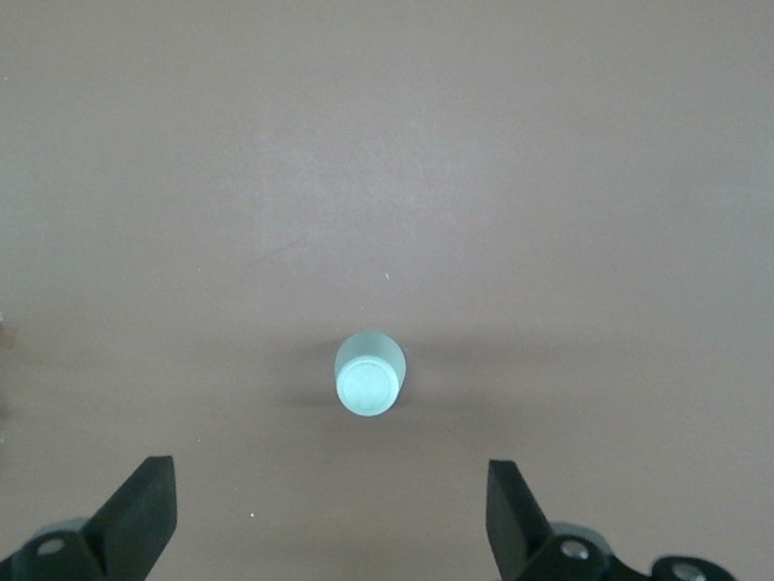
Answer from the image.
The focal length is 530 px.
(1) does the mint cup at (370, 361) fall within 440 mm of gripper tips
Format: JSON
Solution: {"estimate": true}
